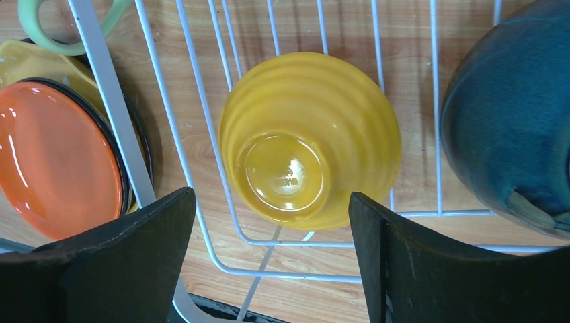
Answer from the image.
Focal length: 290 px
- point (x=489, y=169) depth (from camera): 13.3 centimeters
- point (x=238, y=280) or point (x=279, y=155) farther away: Point (x=238, y=280)
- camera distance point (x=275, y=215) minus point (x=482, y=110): 3.6 centimeters
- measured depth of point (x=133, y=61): 25.1 centimeters
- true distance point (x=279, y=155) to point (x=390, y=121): 6.9 centimeters
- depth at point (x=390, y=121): 16.7 centimeters
